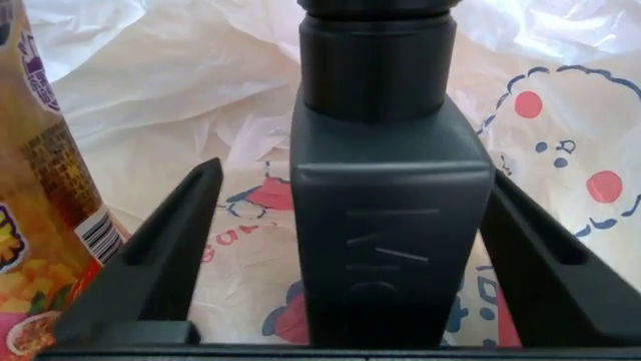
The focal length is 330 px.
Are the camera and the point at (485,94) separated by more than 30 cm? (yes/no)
No.
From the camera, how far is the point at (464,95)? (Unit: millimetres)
164 mm.
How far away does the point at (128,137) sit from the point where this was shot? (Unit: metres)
0.222 m.
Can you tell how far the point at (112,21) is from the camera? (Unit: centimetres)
17.0 cm.
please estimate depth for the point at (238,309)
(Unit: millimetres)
170 mm.
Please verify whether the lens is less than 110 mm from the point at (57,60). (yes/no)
No.
